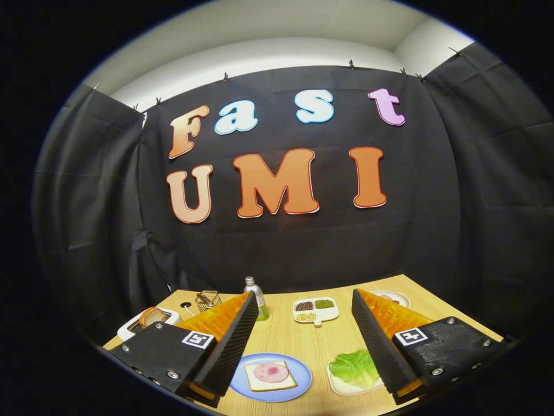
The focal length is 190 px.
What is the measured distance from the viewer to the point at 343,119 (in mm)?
752

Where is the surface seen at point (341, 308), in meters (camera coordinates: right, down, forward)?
(0.219, 0.414, 0.555)

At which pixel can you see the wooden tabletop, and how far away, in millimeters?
(328, 340), 395 millimeters

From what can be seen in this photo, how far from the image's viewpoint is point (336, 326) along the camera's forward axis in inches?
17.86

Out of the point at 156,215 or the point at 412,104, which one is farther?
the point at 156,215

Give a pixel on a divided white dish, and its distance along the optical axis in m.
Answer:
[315, 311], 0.550 m

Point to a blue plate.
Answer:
(299, 378)

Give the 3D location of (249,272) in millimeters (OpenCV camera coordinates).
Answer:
(-143, 352, 859)

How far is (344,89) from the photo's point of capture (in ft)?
2.431

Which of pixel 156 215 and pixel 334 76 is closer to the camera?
pixel 334 76

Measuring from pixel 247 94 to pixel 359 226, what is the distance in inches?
37.50

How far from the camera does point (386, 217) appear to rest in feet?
2.420

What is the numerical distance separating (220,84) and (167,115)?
0.414 metres

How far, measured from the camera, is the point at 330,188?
775 millimetres

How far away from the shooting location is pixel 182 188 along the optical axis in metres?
0.919

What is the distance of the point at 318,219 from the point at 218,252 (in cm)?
51.9

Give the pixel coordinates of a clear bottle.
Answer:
[259, 298]

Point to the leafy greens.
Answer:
[354,367]

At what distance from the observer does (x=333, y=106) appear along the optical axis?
2.482 feet

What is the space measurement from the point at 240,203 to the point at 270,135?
1.256 ft

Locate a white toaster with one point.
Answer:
[127, 328]

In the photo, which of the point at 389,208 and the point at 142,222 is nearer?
the point at 389,208

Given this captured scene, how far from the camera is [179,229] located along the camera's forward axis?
0.937 meters
